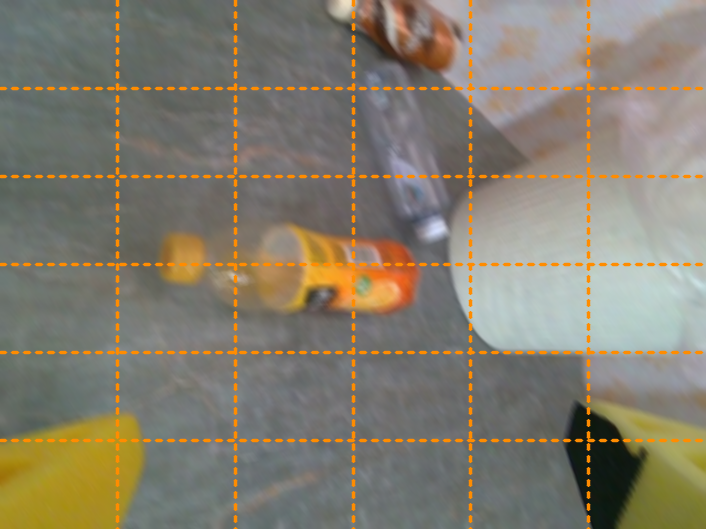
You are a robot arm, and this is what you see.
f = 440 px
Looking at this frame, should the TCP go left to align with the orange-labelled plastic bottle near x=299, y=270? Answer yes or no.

Yes

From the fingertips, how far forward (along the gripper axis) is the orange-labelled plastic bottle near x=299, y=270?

About 0.191 m

